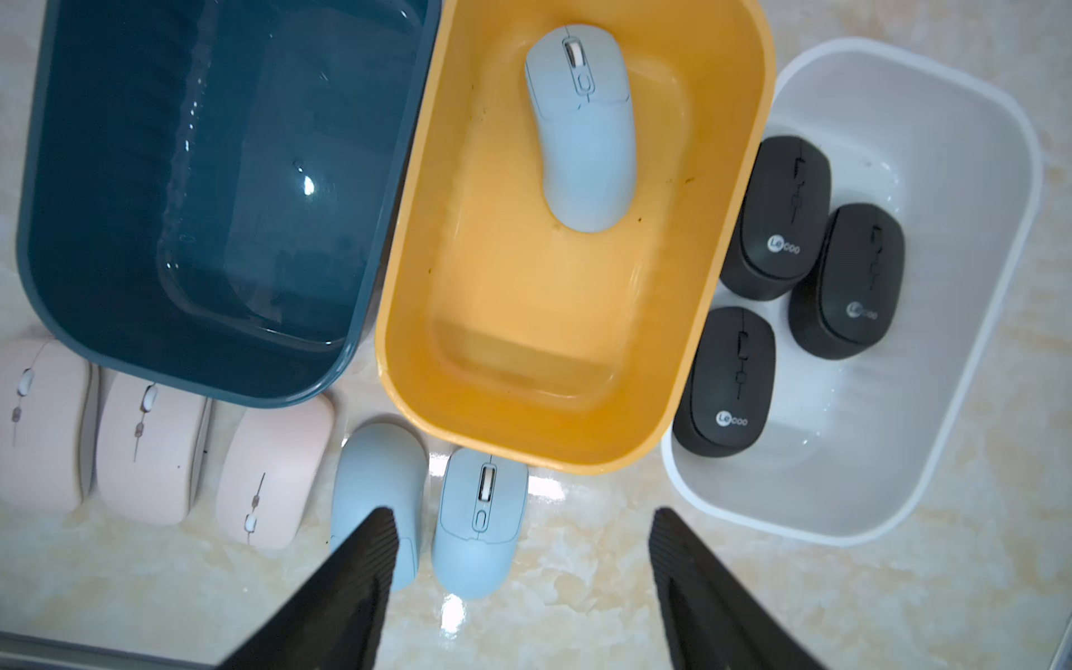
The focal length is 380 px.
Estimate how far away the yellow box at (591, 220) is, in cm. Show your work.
Real size ≈ 16.2 cm
Endpoints: (406, 181), (726, 250)
Size in the image = √((726 - 406)² + (250 - 181)²) = 327 px
Distance = focal length · real size / size in the image = 380 · 16.2 / 327 = 18.8 cm
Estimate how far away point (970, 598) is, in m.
0.30
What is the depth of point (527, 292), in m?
0.25
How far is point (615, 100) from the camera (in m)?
0.20
